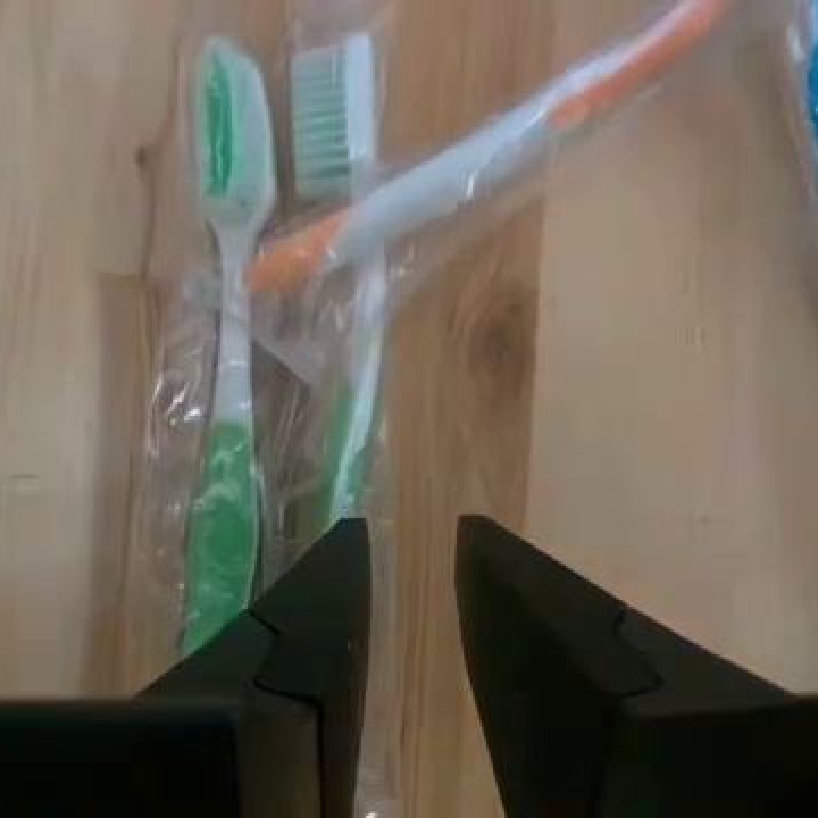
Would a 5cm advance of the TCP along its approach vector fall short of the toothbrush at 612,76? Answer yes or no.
yes

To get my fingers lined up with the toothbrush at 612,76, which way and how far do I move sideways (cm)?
right 4.5cm

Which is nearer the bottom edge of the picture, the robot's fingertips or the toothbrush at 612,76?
the robot's fingertips

